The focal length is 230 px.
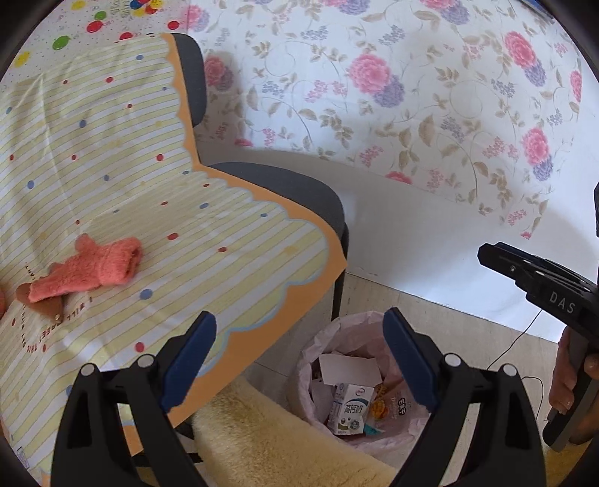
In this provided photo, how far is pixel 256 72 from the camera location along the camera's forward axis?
515 millimetres

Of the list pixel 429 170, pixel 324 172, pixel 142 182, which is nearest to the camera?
pixel 142 182

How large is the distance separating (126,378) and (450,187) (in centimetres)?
70.0

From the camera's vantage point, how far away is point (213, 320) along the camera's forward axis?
0.344 ft

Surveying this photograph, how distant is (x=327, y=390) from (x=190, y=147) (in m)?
0.591

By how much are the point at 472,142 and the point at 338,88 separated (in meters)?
0.374

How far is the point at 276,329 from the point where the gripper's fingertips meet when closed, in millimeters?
93

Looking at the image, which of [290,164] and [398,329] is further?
[290,164]

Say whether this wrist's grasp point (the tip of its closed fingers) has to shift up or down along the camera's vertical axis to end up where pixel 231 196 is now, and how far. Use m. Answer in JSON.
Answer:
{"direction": "up", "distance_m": 0.121}

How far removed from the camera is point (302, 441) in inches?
7.97

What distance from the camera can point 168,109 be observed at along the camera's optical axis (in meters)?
0.341

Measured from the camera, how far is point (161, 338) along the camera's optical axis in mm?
164

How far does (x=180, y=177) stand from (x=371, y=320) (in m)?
0.480

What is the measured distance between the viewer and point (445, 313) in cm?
74.8

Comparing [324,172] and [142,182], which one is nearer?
[142,182]

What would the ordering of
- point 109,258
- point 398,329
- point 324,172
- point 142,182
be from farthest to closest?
point 324,172
point 142,182
point 109,258
point 398,329

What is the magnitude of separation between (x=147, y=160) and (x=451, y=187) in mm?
735

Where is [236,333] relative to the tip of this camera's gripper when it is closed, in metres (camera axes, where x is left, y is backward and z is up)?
(0.055, -0.061, -0.037)

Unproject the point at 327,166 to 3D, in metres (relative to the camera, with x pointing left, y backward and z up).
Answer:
(-0.082, -0.639, 0.251)

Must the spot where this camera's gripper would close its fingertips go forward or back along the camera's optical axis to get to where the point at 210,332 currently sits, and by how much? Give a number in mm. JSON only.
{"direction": "back", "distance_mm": 30}

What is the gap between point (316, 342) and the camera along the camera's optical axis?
0.374 meters

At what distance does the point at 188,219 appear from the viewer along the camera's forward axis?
0.300m

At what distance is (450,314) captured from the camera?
2.444 ft

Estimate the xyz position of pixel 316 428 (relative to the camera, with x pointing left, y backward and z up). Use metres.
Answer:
(-0.026, -0.265, -0.257)

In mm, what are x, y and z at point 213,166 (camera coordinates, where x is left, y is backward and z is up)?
(180, -439, 182)

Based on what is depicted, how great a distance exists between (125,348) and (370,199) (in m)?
0.664
